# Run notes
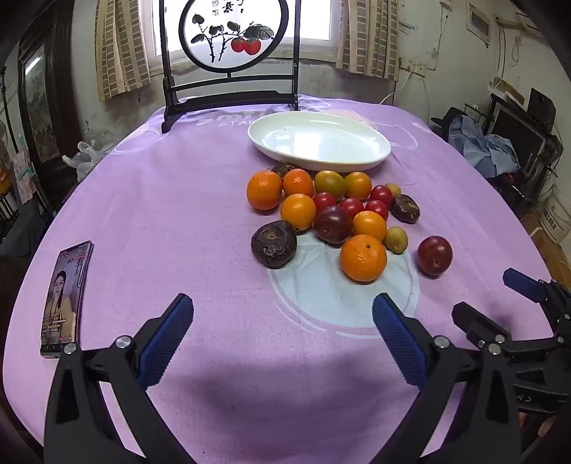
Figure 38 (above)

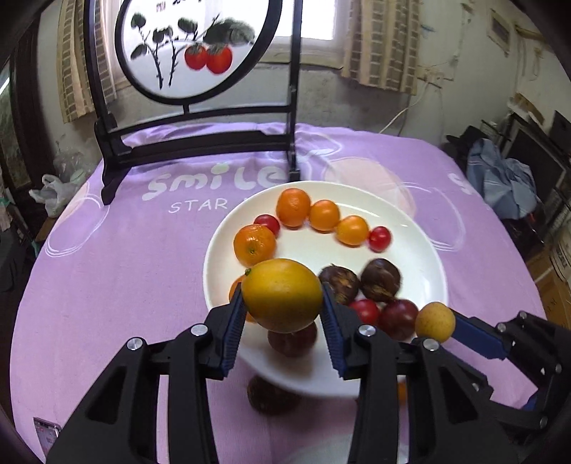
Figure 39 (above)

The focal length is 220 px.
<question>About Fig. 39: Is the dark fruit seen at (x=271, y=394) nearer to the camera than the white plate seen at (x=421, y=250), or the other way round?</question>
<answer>The dark fruit.</answer>
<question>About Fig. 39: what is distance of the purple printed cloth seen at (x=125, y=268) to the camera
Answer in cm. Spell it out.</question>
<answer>Twenty-two centimetres.</answer>
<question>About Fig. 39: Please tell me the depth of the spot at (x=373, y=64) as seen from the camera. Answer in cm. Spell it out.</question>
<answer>Fifty-four centimetres.</answer>
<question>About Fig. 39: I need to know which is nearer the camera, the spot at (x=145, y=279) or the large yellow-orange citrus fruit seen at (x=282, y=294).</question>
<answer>The large yellow-orange citrus fruit seen at (x=282, y=294).</answer>
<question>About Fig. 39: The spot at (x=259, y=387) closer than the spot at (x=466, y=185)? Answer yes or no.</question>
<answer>Yes.</answer>
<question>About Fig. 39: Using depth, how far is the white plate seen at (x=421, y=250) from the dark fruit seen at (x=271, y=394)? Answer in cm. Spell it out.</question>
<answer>Twenty-three centimetres.</answer>
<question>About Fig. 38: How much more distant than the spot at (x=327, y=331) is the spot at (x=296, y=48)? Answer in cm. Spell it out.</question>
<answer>Twenty-three centimetres.</answer>
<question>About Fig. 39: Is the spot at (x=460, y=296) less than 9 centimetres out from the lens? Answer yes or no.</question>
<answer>No.</answer>
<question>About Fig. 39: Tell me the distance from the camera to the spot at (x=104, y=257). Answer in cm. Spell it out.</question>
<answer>Twenty-two centimetres.</answer>
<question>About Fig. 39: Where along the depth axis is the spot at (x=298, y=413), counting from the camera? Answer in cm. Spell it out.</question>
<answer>Fourteen centimetres.</answer>
